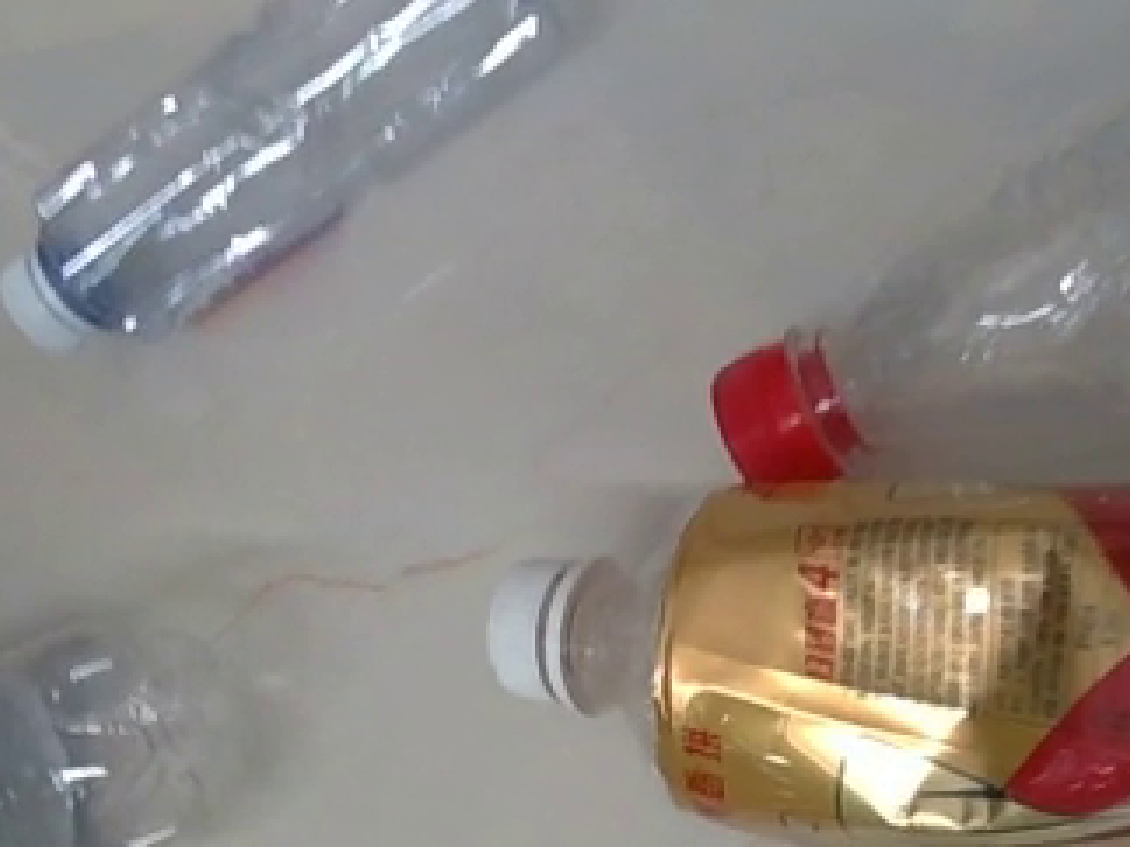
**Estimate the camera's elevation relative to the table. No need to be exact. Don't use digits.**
Eleven inches

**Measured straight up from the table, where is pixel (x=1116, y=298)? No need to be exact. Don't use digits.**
Two inches

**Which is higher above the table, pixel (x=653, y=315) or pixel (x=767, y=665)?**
Pixel (x=767, y=665)

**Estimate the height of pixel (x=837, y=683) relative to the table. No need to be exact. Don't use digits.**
Two inches

